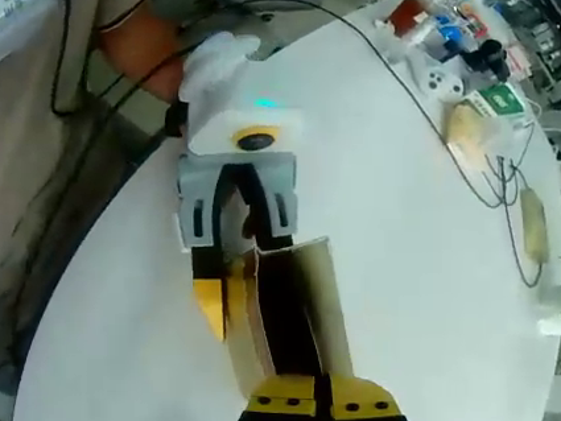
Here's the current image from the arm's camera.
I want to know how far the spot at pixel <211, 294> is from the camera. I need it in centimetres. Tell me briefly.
In this image, the depth of the spot at pixel <211, 294> is roughly 18.7 centimeters.
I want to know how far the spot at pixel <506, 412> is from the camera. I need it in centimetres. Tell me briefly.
In this image, the depth of the spot at pixel <506, 412> is roughly 34.1 centimeters.
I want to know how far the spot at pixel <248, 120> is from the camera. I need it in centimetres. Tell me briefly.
In this image, the depth of the spot at pixel <248, 120> is roughly 15.1 centimeters.
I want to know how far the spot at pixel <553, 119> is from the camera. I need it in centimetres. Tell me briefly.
In this image, the depth of the spot at pixel <553, 119> is roughly 131.7 centimeters.
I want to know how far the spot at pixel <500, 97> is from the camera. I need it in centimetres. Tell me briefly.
In this image, the depth of the spot at pixel <500, 97> is roughly 40.0 centimeters.
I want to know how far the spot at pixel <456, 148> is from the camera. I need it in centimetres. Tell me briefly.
In this image, the depth of the spot at pixel <456, 148> is roughly 43.0 centimeters.
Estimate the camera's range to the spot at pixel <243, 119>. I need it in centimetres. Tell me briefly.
The spot at pixel <243, 119> sits 15.0 centimeters from the camera.
